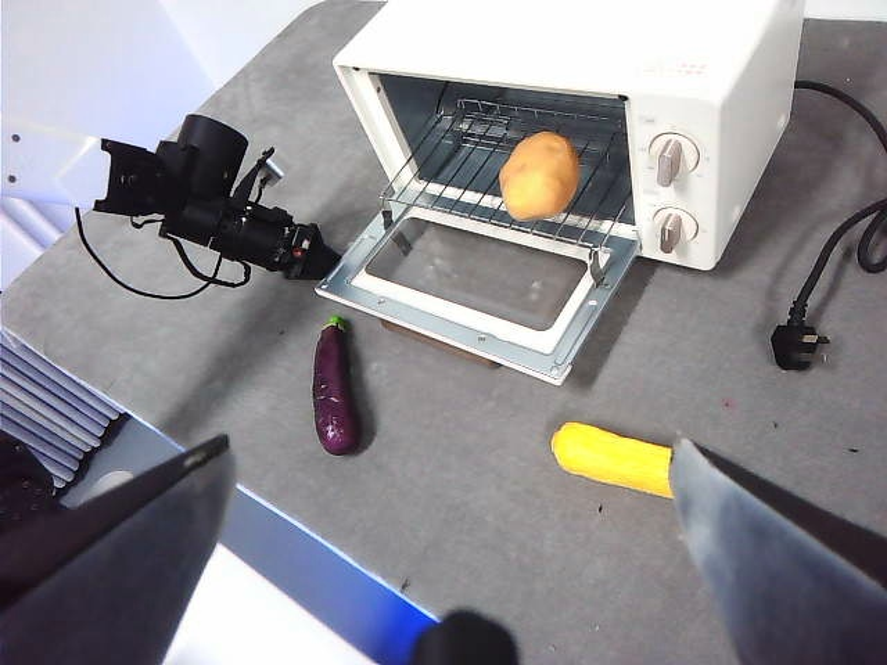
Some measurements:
Query: Is the potato's width under 4 cm? Yes or no?
Result: No
Query: How wide should I open the fingers to get around the eggplant? Tell me briefly.
Result: 3.3 cm or so.
Query: Tell me the distance from the camera to the rack. Tell me briefly.
Result: About 69.5 cm from the camera.
